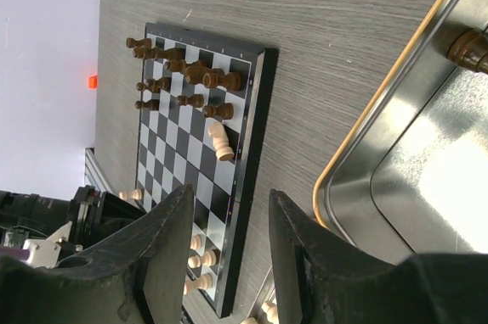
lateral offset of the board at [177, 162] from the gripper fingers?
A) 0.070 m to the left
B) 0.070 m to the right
A
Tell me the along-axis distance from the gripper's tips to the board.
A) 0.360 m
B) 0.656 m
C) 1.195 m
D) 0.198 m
D
